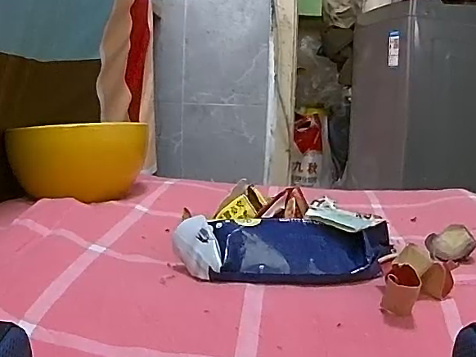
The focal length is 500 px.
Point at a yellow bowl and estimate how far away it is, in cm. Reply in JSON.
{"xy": [86, 160], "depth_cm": 39.7}
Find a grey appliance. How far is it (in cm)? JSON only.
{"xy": [449, 79], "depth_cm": 123.7}
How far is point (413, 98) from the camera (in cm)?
124.2
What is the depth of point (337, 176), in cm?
185.3
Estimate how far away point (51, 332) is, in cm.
21.5
